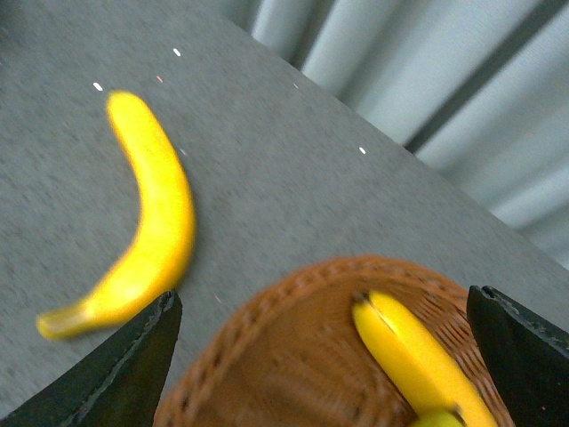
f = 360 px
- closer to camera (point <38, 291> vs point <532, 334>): point <532, 334>
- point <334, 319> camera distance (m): 0.25
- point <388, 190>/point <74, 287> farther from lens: point <388, 190>
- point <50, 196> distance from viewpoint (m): 0.25
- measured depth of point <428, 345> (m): 0.23
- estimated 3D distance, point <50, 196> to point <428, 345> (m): 0.28
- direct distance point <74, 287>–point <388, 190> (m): 0.30
